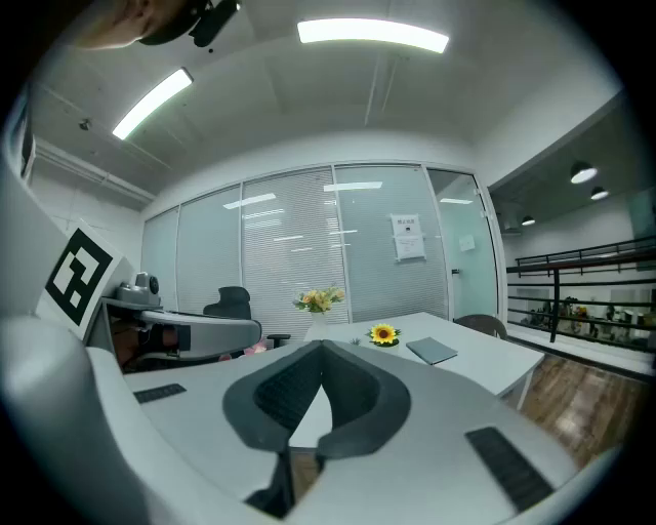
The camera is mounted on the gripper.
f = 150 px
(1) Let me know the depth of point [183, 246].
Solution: Estimated at 161.0 cm.
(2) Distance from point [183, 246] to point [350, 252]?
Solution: Straight line: 209.9 cm.
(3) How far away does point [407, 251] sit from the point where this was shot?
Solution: About 148.2 cm.
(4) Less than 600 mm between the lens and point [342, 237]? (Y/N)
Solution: N
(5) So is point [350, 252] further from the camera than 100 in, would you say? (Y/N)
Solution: N
